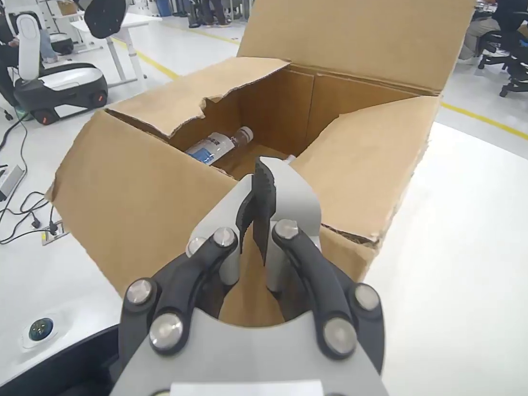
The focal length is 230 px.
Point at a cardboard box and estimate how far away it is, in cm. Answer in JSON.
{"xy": [338, 82], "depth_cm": 29.5}
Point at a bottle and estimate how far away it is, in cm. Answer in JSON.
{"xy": [216, 145], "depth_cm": 35.4}
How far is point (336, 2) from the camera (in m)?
0.29
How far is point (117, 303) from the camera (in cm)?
53.4
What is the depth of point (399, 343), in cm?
21.3
